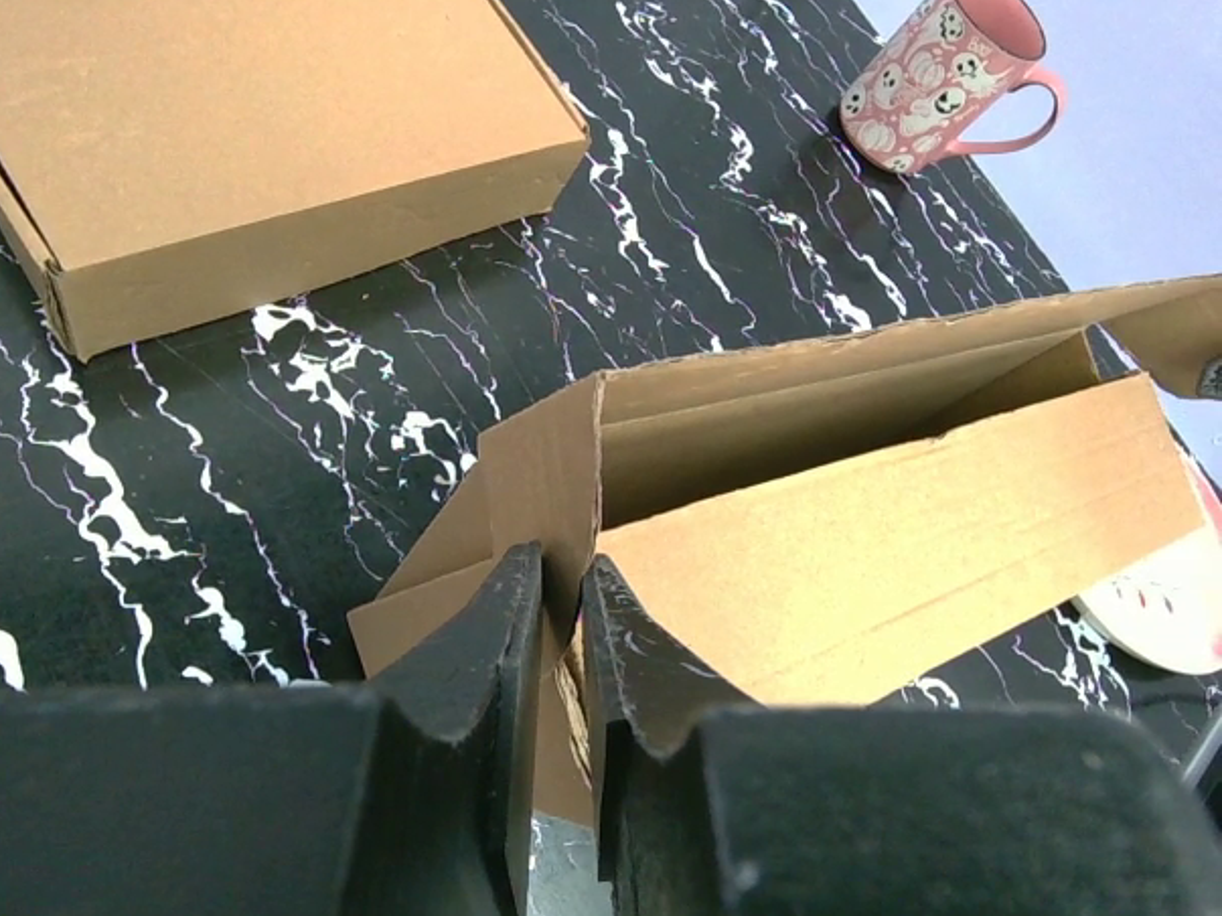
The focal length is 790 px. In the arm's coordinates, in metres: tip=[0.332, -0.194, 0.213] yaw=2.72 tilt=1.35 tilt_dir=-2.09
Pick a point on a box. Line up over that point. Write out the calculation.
Box: pixel (193, 146)
Spot straight below the gripper: (566, 569)
Gap right in the picture ≈ -0.110 m
Gap up in the picture ≈ 0.207 m
Picture right, in the arm's axes = (cos(yaw), sin(yaw)) = (cos(2.72), sin(2.72)) = (-0.912, 0.409)
Picture up, in the arm's axes = (-sin(yaw), cos(yaw)) = (-0.409, -0.912)
Move = gap right × picture right + gap up × picture up = -0.110 × (-0.912, 0.409) + 0.207 × (-0.409, -0.912) = (0.016, -0.234) m
Target = tip + move = (0.332, -0.194) + (0.016, -0.234) = (0.348, -0.428) m
Distance to move = √(0.016² + (-0.234)²) = 0.235 m
Lined up before the move (within 0.02 m)? 0.235 ≥ 0.02, so no
